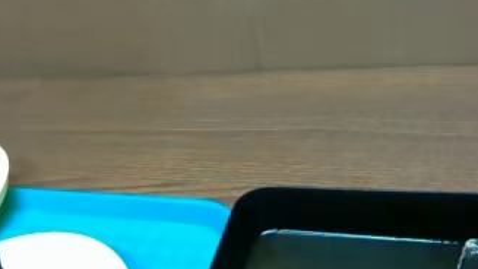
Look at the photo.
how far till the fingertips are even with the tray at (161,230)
about 230 millimetres
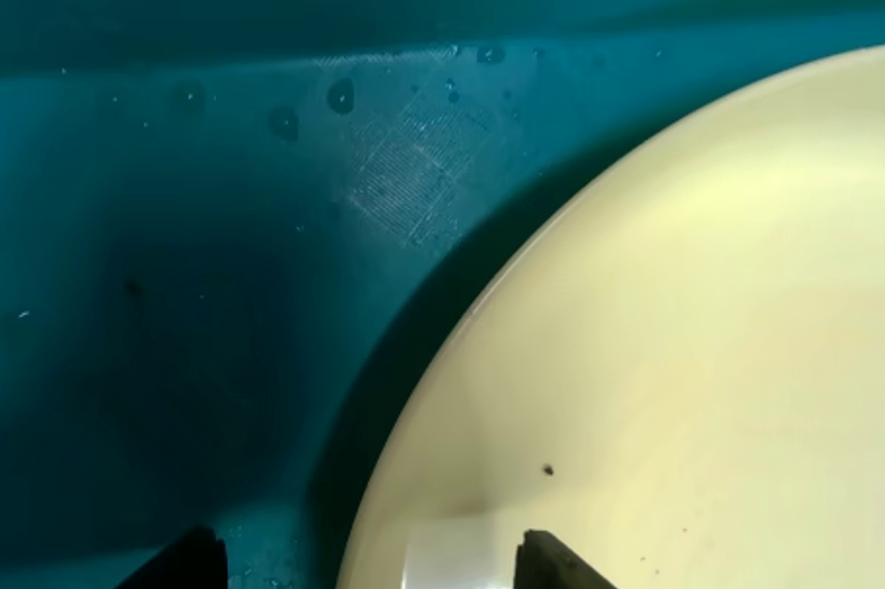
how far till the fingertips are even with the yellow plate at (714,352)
about 28 millimetres
